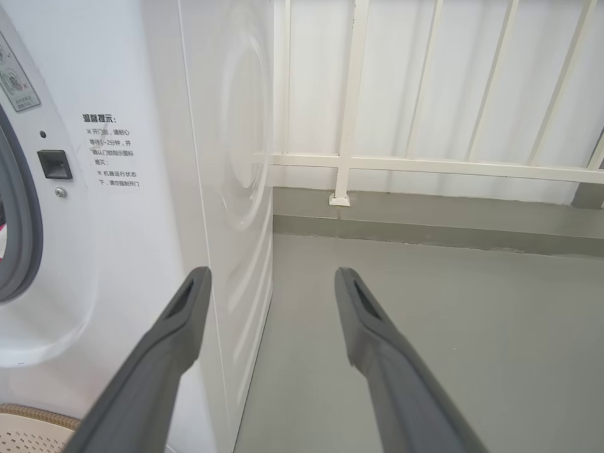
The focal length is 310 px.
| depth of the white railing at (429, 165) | 1149 millimeters |
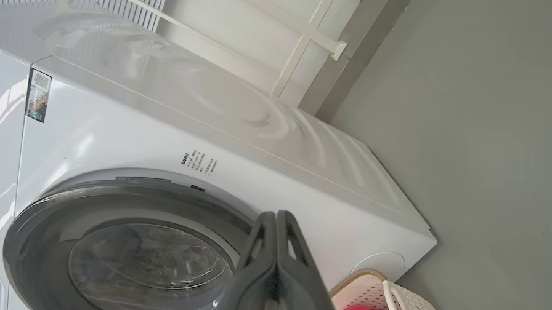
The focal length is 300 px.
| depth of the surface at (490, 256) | 488 millimeters |
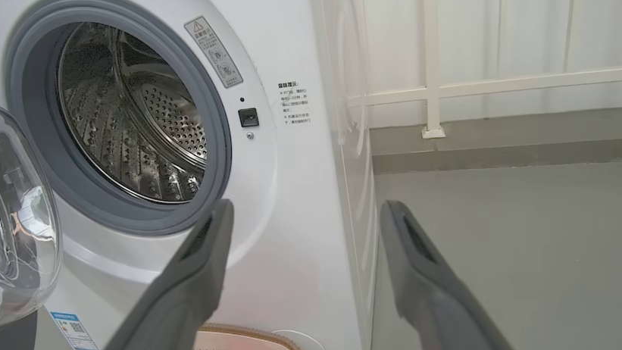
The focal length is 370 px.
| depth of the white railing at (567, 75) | 1197 millimeters |
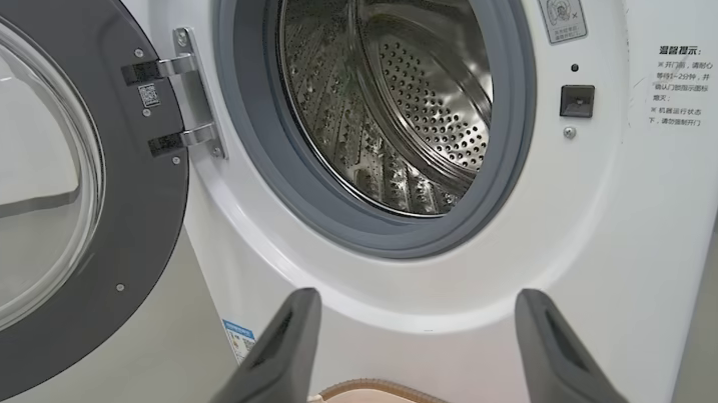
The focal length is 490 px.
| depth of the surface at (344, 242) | 539 millimeters |
